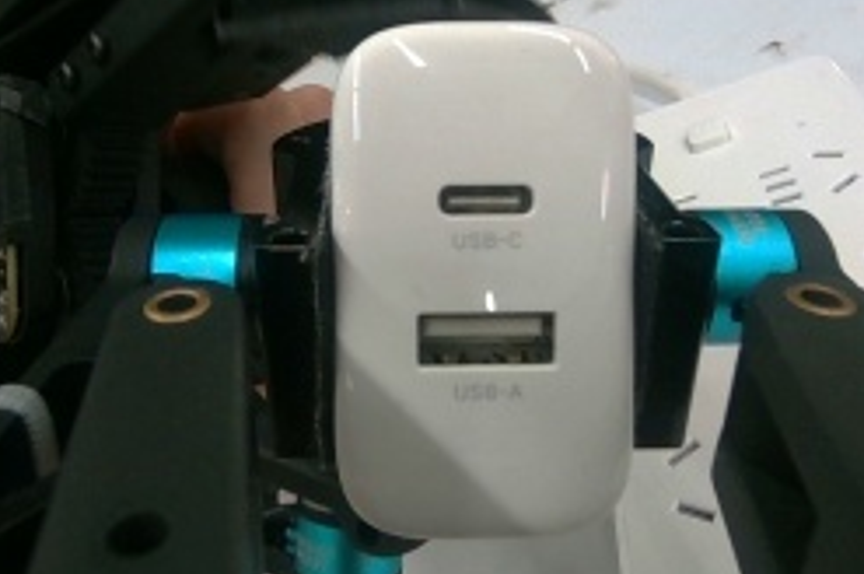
Operator: Which one is closer to the lens, the power strip at (774, 141) or the white UGREEN charger, in this image?
Robot: The white UGREEN charger.
Operator: need width of the white UGREEN charger
Robot: 0.034 metres.
Operator: Roughly how long would you say the white UGREEN charger is?
Robot: 0.058 metres.
